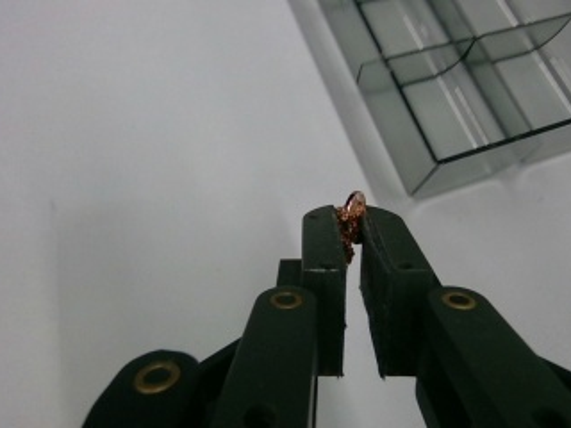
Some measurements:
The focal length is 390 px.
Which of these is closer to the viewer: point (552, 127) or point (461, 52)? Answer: point (552, 127)
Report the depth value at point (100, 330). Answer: around 15.7 cm
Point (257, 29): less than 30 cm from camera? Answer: yes
